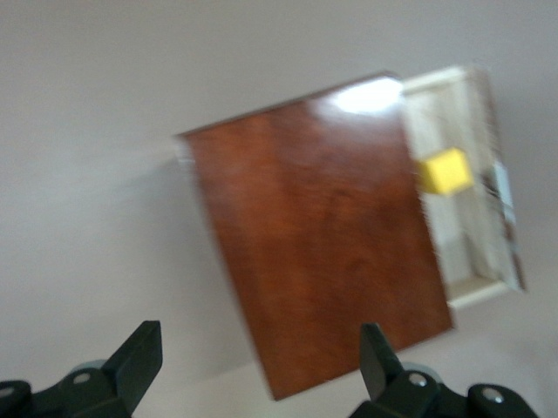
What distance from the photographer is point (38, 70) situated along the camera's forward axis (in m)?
0.529

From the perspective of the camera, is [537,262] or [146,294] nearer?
[146,294]

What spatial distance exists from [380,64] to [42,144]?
58.8cm

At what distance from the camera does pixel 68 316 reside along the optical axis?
0.582 m

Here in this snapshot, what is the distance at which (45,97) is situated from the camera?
534 mm

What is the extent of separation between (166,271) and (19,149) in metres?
0.306

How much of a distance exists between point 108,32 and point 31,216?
1.066 feet

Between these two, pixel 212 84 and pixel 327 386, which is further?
pixel 327 386

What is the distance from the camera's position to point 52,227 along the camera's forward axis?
561mm

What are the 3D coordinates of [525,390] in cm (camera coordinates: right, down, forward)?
(53.1, 38.8, 73.1)

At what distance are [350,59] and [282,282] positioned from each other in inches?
16.47

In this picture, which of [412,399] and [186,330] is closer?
[412,399]

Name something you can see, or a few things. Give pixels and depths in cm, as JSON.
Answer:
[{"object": "drawer", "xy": [466, 235], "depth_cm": 66.6}, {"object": "box", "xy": [314, 235], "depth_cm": 39.9}, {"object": "block", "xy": [445, 171], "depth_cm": 58.2}]

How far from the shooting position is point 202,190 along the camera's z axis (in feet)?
1.235

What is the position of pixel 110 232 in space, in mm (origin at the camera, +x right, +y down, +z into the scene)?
(-293, 35, 574)

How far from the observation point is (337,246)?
0.405m

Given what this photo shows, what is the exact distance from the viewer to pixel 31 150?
1.777 ft

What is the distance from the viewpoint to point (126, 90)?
549 mm
